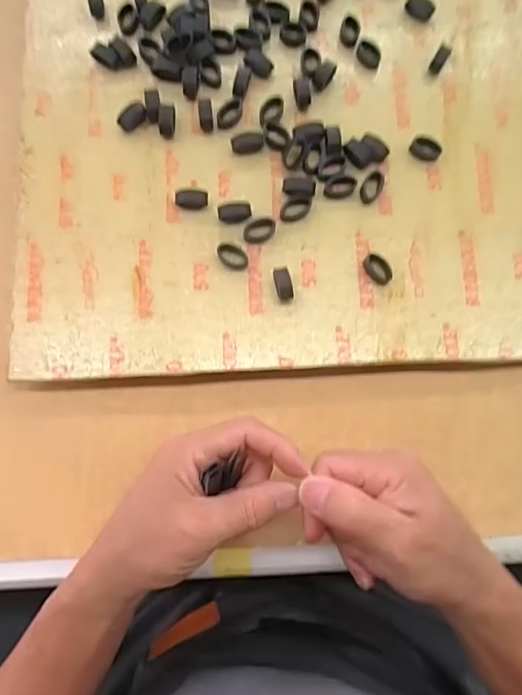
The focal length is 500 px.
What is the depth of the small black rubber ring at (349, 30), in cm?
36.5
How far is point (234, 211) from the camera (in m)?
0.334
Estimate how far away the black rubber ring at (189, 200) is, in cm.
34.0
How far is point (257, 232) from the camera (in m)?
0.333
